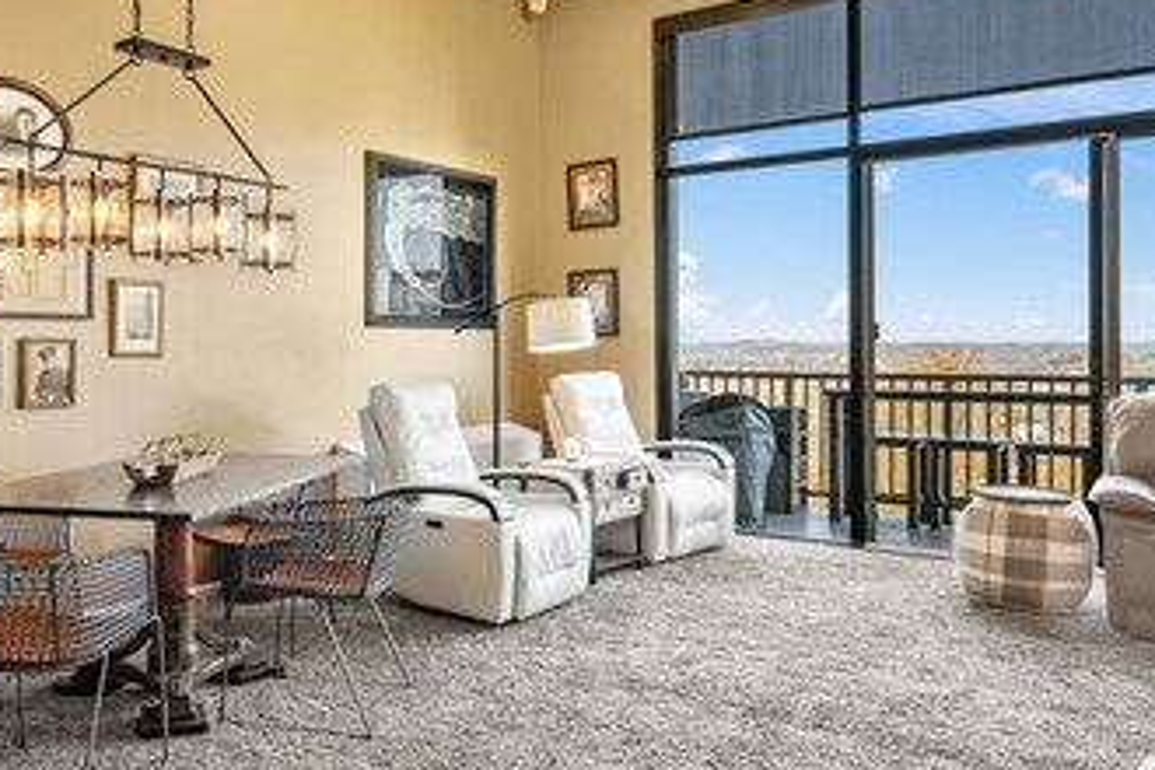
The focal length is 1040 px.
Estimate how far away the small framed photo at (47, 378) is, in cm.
426.2
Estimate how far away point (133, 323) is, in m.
4.609
